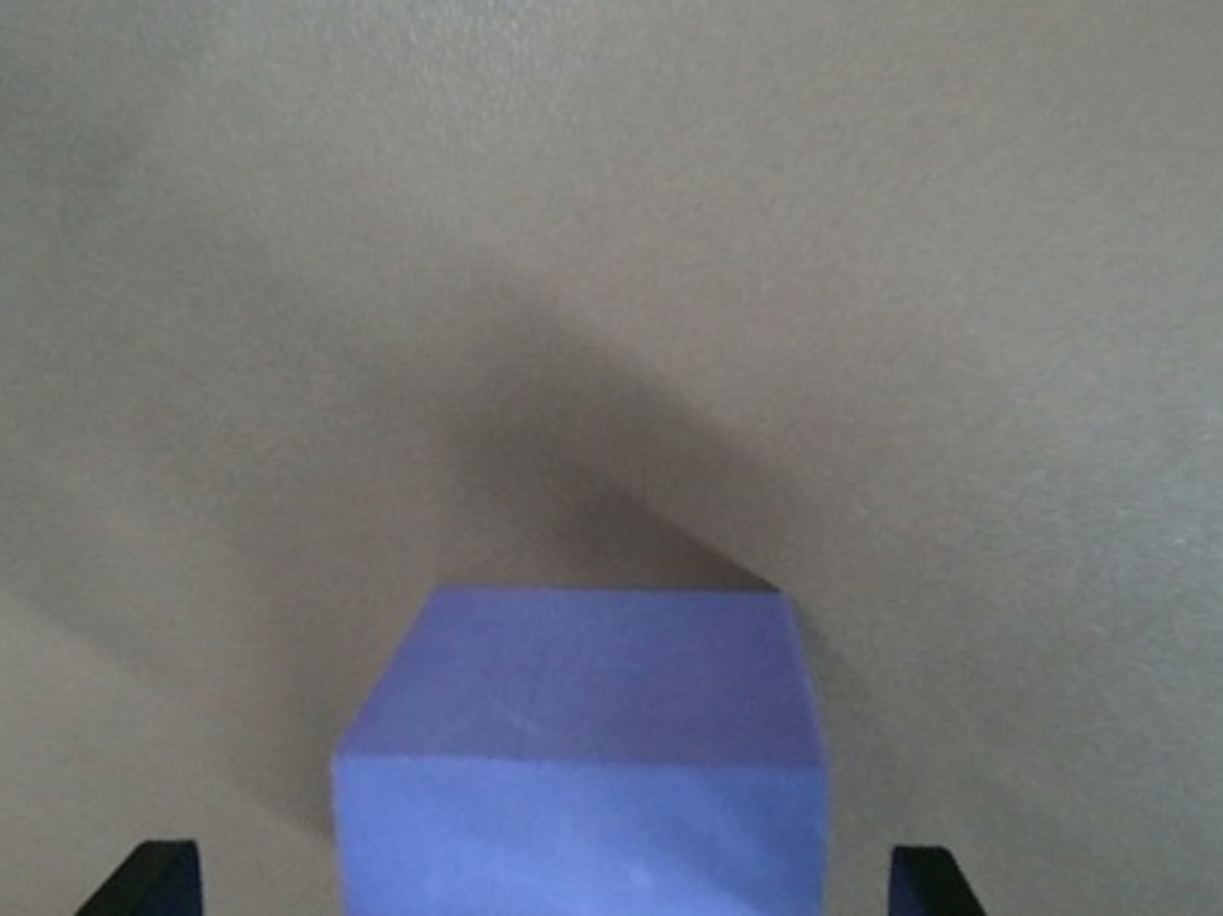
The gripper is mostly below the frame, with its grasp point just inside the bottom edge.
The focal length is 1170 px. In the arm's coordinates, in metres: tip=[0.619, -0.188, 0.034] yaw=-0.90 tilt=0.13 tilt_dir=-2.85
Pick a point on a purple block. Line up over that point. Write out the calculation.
Purple block: at (585, 803)
Where the gripper would land: (544, 912)
Gap right in the picture: about 0.009 m
Gap up in the picture: about 0.027 m
Picture right, in the arm's axes = (cos(yaw), sin(yaw)) = (cos(-0.90), sin(-0.90)) = (0.622, -0.783)
Picture up, in the arm's axes = (-sin(yaw), cos(yaw)) = (0.783, 0.622)
Move = gap right * picture right + gap up * picture up = 0.009 * (0.622, -0.783) + 0.027 * (0.783, 0.622) = (0.027, 0.010) m
New position = tip + move = (0.619, -0.188) + (0.027, 0.010) = (0.646, -0.178) m
Length of the move = sqrt(0.027^2 + 0.010^2) = 0.029 m
Lined up to begin with (within 0.02 m)? 0.029 >= 0.02, so no
